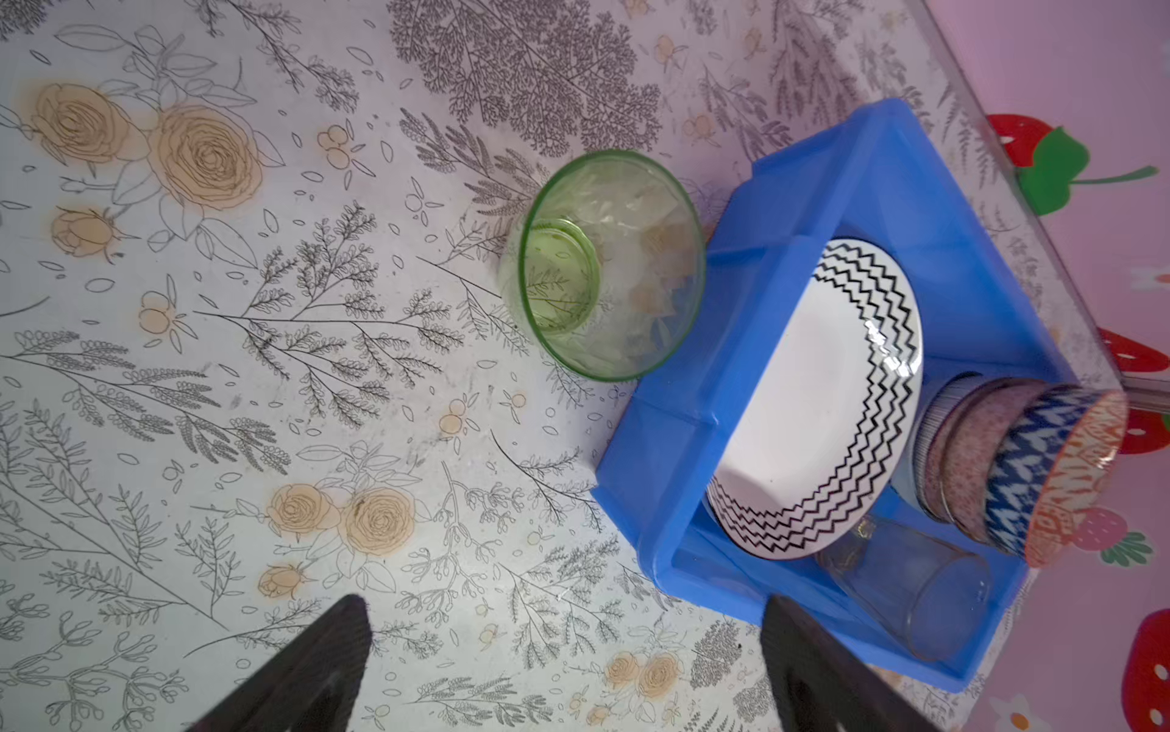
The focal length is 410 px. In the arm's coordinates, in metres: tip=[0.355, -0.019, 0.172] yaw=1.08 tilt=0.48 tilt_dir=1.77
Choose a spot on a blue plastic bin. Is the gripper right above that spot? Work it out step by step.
Blue plastic bin: at (810, 191)
Spot straight below the gripper: (461, 429)
Gap right in the picture ≈ 0.165 m
Gap up in the picture ≈ 0.120 m
Picture right, in the arm's axes = (cos(yaw), sin(yaw)) = (cos(1.08), sin(1.08)) = (0.471, 0.882)
Picture up, in the arm's axes = (-sin(yaw), cos(yaw)) = (-0.882, 0.471)
Move = gap right × picture right + gap up × picture up = 0.165 × (0.471, 0.882) + 0.120 × (-0.882, 0.471) = (-0.028, 0.202) m
New position = tip + move = (0.355, -0.019) + (-0.028, 0.202) = (0.327, 0.183) m
Distance to move = √((-0.028)² + 0.202²) = 0.204 m
Lined up (within 0.02 m)? 0.204 ≥ 0.02, so no
